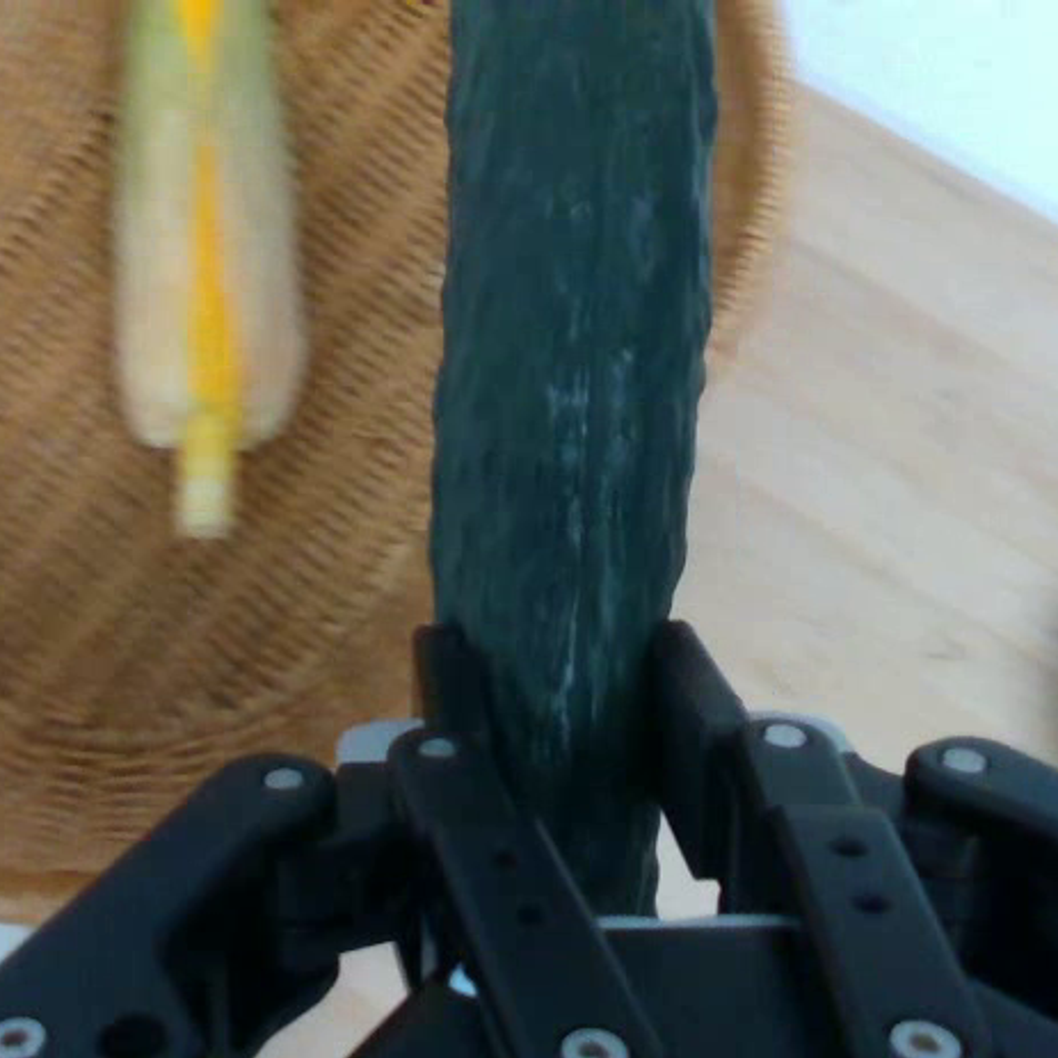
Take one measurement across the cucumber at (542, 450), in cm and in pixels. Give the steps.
True size: about 3.4 cm
Opposite edges: (437, 446), (693, 458)
Size in the image = sqrt((693 - 437)^2 + (458 - 446)^2) = 256 px
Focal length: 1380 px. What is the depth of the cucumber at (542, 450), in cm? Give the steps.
Depth = focal length * true size / size in the image = 1380 * 3.4 / 256 = 18.3 cm
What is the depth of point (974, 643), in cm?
40.0
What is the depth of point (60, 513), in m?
0.436
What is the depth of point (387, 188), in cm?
44.0
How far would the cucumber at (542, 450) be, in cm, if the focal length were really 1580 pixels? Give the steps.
Depth = focal length * true size / size in the image = 1580 * 3.4 / 256 = 21.0 cm
